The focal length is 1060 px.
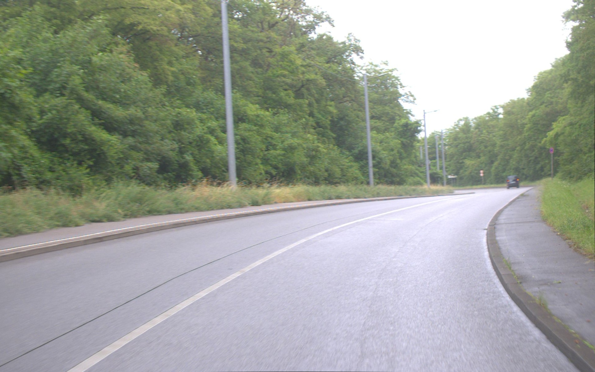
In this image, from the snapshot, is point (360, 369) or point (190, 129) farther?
point (190, 129)

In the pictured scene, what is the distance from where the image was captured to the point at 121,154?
1265 inches

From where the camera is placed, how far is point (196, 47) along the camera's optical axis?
6027cm

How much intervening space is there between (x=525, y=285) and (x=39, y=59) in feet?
79.4

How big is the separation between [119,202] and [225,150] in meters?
18.2

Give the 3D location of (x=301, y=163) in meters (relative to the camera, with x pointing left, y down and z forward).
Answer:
(-0.39, -1.11, 63.82)

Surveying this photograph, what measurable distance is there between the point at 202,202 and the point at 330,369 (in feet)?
90.9

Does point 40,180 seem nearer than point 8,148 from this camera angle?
No

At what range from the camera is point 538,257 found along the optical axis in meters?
16.7

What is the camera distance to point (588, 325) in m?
9.71

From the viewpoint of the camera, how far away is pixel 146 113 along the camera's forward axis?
120 feet

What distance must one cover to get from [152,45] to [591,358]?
140ft

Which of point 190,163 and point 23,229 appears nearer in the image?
point 23,229

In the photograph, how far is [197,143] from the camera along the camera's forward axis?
46.2m

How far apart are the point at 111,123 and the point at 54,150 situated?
14.5 feet

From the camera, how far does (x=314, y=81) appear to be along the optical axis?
252 feet

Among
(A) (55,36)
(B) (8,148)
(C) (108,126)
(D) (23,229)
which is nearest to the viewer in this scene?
(D) (23,229)

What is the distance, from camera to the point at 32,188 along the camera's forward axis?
26.5 metres

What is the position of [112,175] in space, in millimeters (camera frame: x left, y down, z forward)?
(5716, -218, 33058)

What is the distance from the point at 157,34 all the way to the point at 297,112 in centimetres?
2631

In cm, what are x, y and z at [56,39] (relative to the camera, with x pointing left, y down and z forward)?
(835, -493, 3703)

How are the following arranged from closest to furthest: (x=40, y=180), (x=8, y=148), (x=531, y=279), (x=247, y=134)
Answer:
1. (x=531, y=279)
2. (x=8, y=148)
3. (x=40, y=180)
4. (x=247, y=134)

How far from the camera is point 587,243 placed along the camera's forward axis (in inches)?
710
